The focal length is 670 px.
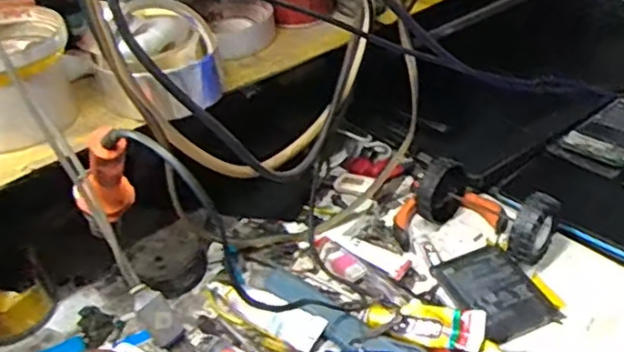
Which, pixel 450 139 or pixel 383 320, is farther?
pixel 450 139

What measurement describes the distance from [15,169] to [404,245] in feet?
0.981

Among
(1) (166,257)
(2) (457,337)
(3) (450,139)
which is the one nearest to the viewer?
(2) (457,337)

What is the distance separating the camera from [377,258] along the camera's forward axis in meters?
0.543

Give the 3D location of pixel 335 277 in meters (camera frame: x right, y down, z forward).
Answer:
(0.019, 0.083, 0.541)

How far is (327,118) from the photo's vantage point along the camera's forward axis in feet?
1.901

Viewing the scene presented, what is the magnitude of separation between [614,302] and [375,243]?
0.192 m

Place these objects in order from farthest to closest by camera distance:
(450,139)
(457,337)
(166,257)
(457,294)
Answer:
(450,139) > (166,257) > (457,294) > (457,337)

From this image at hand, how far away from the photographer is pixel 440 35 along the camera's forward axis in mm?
551

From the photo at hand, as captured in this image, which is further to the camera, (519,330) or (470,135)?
(470,135)

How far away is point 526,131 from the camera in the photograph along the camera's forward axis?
0.661 metres

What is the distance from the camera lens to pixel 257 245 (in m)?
0.585

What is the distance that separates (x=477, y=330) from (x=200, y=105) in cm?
25.6

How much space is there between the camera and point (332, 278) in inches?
21.34

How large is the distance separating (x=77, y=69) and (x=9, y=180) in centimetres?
13.4

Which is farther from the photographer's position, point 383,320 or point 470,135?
point 470,135

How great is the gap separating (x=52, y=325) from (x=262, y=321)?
18.0 cm

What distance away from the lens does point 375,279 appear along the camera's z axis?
52.7 centimetres

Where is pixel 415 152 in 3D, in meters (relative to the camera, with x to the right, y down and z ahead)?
(0.100, -0.023, 0.641)

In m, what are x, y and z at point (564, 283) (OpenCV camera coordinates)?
(0.194, 0.082, 0.503)

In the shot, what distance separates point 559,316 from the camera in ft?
1.563

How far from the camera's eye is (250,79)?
0.545 m

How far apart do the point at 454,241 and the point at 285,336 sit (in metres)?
0.169
